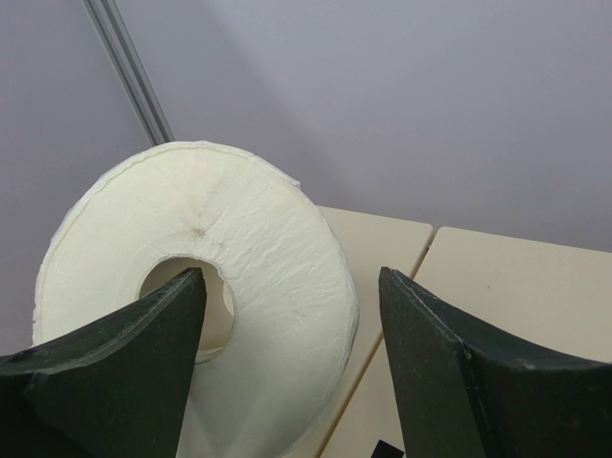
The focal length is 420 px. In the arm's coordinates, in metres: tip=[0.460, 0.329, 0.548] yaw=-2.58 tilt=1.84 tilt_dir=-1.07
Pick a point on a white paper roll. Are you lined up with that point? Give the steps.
White paper roll: pixel (195, 201)
Going straight down, the gripper lands at: (289, 277)
Offset right in the image: about -0.023 m
Offset up in the image: about 0.004 m
Image right, in the arm's axes = (cos(yaw), sin(yaw)) = (cos(-2.58), sin(-2.58)) = (-0.846, -0.533)
Image up, in the arm's axes = (-sin(yaw), cos(yaw)) = (0.533, -0.846)
Move = offset right * image right + offset up * image up = -0.023 * (-0.846, -0.533) + 0.004 * (0.533, -0.846) = (0.022, 0.009) m
New position = tip + move = (0.460, 0.329) + (0.022, 0.009) = (0.482, 0.338) m
Distance to move = sqrt(0.022^2 + 0.009^2) = 0.024 m
Lined up (within 0.02 m)? 0.024 >= 0.02, so no
